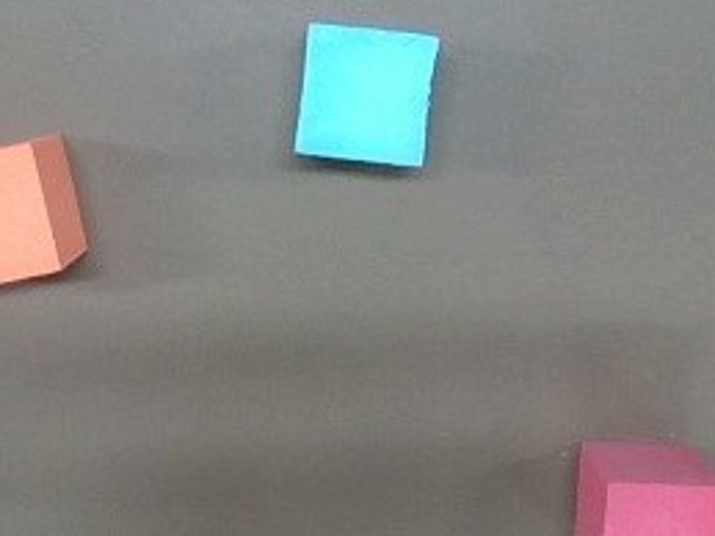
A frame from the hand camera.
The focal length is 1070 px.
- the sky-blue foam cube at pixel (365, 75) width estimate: 60 millimetres
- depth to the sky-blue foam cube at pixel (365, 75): 492 millimetres
